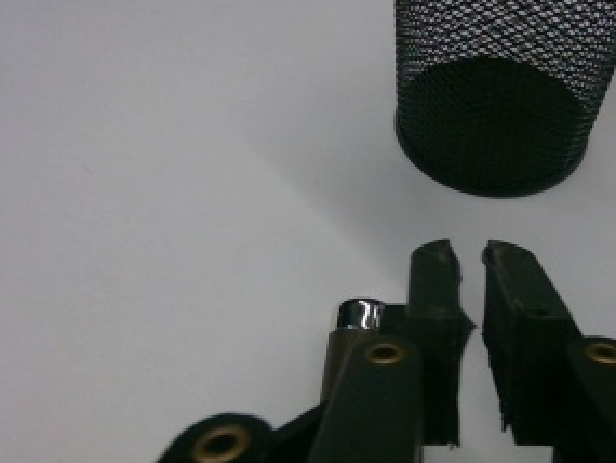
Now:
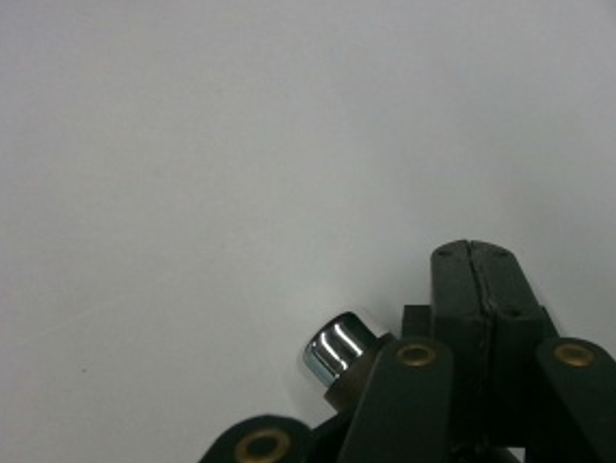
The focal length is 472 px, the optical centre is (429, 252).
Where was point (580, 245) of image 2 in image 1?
[247, 352]
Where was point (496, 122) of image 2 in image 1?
[178, 268]
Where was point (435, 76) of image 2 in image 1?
[127, 243]
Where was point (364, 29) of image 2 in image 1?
[66, 217]
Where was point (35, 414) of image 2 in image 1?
out of view
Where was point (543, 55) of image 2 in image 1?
[220, 207]
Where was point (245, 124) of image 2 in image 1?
out of view
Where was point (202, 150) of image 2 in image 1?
out of view
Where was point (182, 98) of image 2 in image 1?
out of view
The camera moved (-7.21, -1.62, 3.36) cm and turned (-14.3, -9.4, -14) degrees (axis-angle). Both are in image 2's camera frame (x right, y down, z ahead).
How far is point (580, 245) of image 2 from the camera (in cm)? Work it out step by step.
In image 1: (247, 352)
Lens distortion: small
Corrected for the turn = (247, 352) rotated by (14.3, 9.4, 14) degrees = (329, 197)
Disparity in x = 329 - 580 = -251 px
Pixels from centre = 329 - 429 = -100 px
Depth = (focal length × move right - pixels from centre × move ahead) / disparity = (472 × (-7.21) - (-100) × 3.36) / (-251) = (-3403.12 - (-336)) / (-251) = -3067.12 / (-251) = 12.2 cm
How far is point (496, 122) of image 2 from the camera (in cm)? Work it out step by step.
In image 1: (178, 268)
Lens distortion: small
Corrected for the turn = (178, 268) rotated by (14.3, 9.4, 14) degrees = (280, 102)
Disparity in x = 280 - 496 = -216 px
Pixels from centre = 280 - 429 = -149 px
Depth = (focal length × move right - pixels from centre × move ahead) / disparity = (472 × (-7.21) - (-149) × 3.36) / (-216) = (-3403.12 - (-500.64)) / (-216) = -2902.48 / (-216) = 13.4 cm
